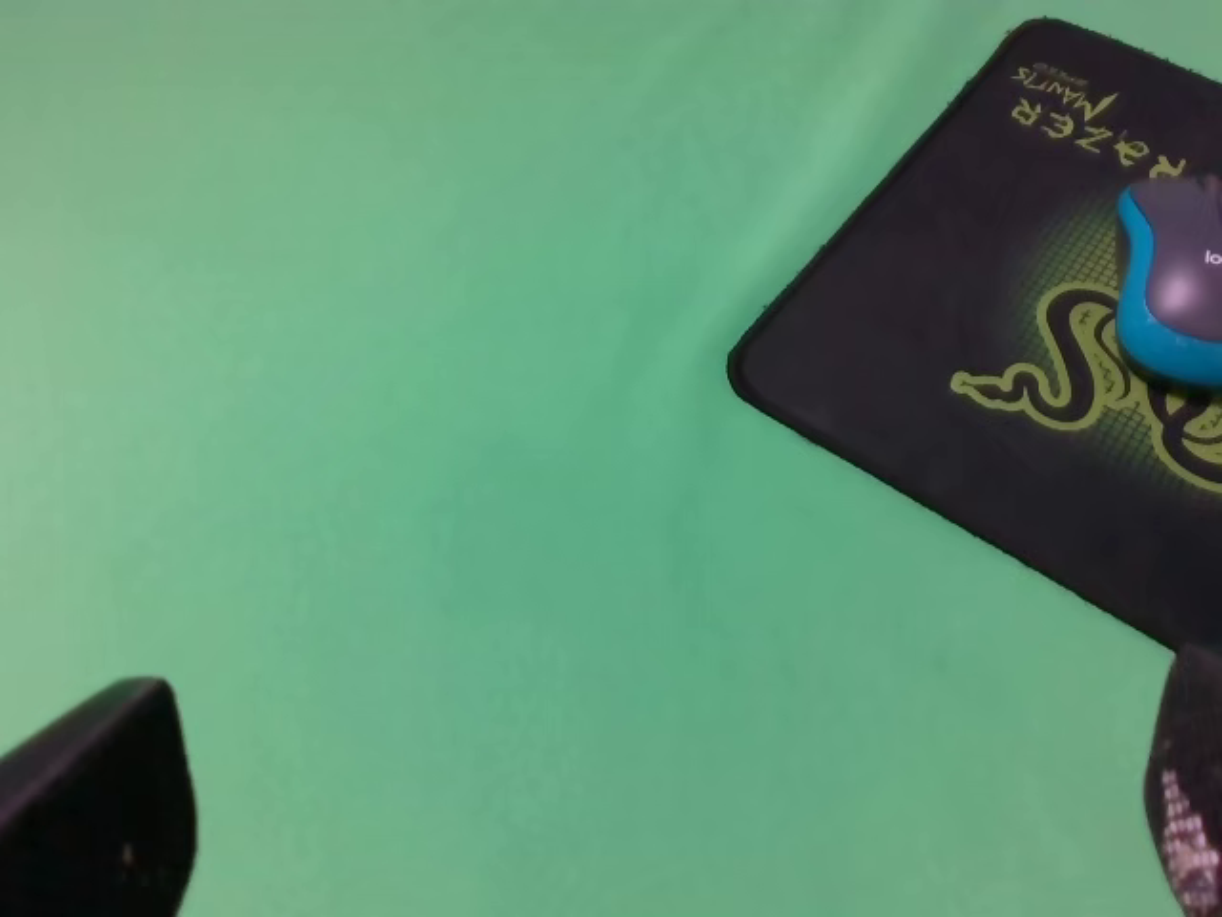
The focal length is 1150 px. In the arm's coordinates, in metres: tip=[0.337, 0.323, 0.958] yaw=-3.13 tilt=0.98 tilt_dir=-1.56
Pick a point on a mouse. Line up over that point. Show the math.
Mouse: pixel (1169, 314)
Going straight down, the gripper lands: below the image
Error right in the image ≈ 0.187 m
Error up in the image ≈ 0.218 m
Image right, in the arm's axes = (cos(yaw), sin(yaw)) = (cos(-3.13), sin(-3.13)) = (-1.000, -0.012)
Image up, in the arm's axes = (-sin(yaw), cos(yaw)) = (0.012, -1.000)
Move = error right · image right + error up · image up = 0.187 · (-1.000, -0.012) + 0.218 · (0.012, -1.000) = (-0.184, -0.220) m
New position = tip + move = (0.337, 0.323) + (-0.184, -0.220) = (0.153, 0.103) m
Length of the move = √((-0.184)² + (-0.220)²) = 0.287 m
Lined up already (within 0.02 m)? 0.287 ≥ 0.02, so no
